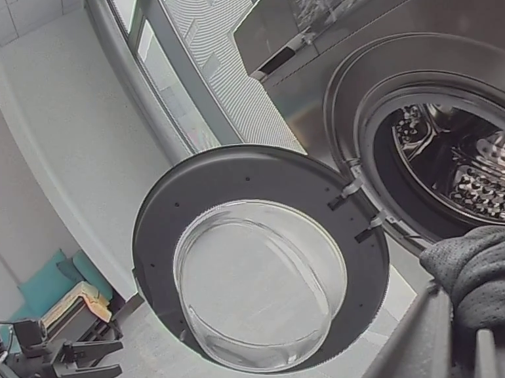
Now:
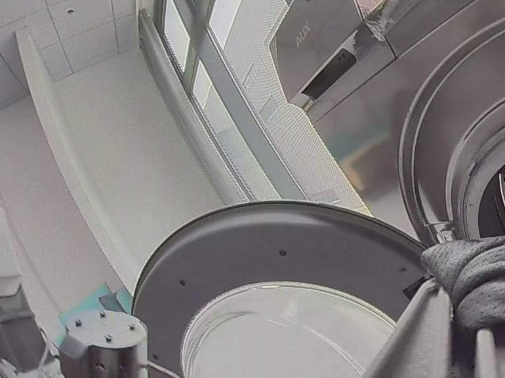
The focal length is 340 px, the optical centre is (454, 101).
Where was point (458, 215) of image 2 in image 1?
[362, 152]
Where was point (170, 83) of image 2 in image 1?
[116, 44]
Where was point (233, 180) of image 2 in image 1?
[177, 136]
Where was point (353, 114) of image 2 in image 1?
[293, 86]
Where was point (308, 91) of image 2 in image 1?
[263, 69]
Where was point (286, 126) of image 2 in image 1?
[228, 80]
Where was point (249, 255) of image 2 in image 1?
[224, 182]
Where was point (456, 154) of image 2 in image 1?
[357, 113]
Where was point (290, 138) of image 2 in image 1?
[237, 98]
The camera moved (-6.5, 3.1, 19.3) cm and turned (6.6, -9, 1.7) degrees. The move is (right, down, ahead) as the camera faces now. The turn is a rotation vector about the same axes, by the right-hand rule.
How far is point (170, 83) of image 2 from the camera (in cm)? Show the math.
Same point in image 1: (116, 44)
Lens distortion: too large to triangulate
Estimated depth: about 297.1 cm
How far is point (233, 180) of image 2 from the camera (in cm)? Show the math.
Same point in image 1: (177, 136)
Lens distortion: too large to triangulate
Estimated depth: about 323.2 cm
